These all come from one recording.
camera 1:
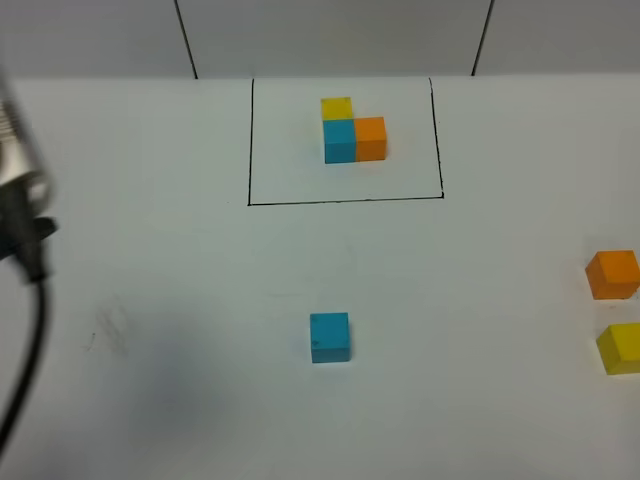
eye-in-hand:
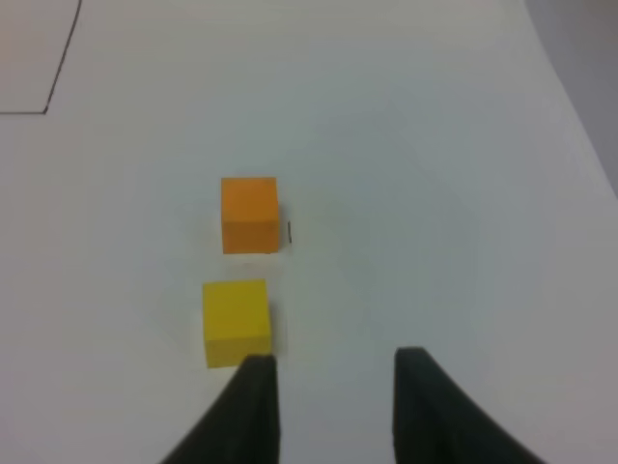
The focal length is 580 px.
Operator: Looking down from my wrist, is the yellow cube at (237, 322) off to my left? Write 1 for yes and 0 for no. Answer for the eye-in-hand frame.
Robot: 1
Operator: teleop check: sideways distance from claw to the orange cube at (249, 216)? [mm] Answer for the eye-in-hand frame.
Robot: left 43 millimeters
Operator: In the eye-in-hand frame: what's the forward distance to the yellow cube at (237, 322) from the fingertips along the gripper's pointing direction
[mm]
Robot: roughly 202 millimeters
